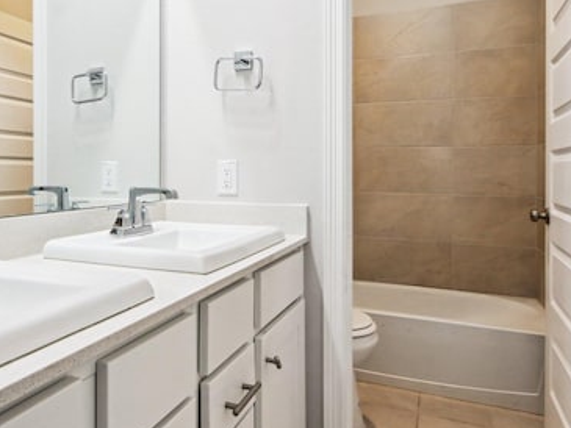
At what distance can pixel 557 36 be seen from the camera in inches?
70.3

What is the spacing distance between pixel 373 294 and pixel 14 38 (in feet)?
8.12

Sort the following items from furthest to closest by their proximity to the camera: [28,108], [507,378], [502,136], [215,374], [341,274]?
[502,136] → [507,378] → [341,274] → [28,108] → [215,374]

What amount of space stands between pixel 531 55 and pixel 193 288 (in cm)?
269

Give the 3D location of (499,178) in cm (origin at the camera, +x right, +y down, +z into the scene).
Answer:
(121, -21, 296)

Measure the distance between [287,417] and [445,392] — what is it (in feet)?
4.35

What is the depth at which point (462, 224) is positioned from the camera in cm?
306

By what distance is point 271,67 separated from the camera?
1.57 m

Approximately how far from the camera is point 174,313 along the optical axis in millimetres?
783

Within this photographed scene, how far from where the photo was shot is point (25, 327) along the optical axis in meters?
0.54

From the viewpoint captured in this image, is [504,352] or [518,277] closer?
[504,352]

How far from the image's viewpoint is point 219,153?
1.66 metres

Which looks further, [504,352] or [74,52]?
[504,352]

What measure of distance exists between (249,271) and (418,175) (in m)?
2.25

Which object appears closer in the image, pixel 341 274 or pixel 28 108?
pixel 28 108

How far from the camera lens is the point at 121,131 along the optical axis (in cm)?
156

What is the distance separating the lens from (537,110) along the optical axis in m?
2.86

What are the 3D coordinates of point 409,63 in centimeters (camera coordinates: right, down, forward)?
(75, -94, 307)

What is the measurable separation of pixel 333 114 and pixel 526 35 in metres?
1.91

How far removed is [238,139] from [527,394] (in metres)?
1.75

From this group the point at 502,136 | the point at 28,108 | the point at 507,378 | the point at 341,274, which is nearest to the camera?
the point at 28,108

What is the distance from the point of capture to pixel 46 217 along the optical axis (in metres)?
1.22

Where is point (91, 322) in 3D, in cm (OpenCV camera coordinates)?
(-26, 15, 64)
